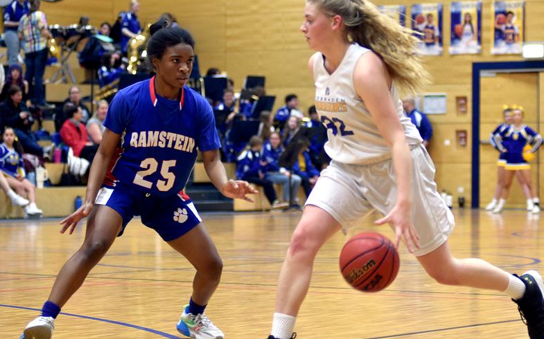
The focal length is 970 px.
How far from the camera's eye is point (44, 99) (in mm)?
18079

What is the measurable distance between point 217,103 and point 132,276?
11.7m

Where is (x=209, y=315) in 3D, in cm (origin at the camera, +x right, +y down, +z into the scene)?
(-36, 85, 565)

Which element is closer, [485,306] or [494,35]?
[485,306]

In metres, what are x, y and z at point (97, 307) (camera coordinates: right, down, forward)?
(-1.06, 0.84, 5.92)

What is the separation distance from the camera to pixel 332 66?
4.24 metres

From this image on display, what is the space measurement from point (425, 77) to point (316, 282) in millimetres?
3230

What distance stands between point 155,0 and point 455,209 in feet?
28.6

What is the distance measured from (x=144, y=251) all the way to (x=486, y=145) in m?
11.6

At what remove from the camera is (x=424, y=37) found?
20556 mm

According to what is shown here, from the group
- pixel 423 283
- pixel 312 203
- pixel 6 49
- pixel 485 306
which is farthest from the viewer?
pixel 6 49

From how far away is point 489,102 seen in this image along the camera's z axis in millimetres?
20009

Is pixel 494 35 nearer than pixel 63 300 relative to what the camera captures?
No

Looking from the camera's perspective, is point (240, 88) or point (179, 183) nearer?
point (179, 183)

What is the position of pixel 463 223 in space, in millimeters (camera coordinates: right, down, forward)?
(2846, 809, 14420)

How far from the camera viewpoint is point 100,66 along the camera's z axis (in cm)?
1954

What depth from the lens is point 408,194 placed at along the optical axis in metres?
3.93

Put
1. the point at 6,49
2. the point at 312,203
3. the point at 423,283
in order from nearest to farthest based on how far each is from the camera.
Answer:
1. the point at 312,203
2. the point at 423,283
3. the point at 6,49

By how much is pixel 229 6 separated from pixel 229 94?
13.1 feet

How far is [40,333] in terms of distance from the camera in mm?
4303

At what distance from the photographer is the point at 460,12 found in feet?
65.9

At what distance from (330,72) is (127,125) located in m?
1.11

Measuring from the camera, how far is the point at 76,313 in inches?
223
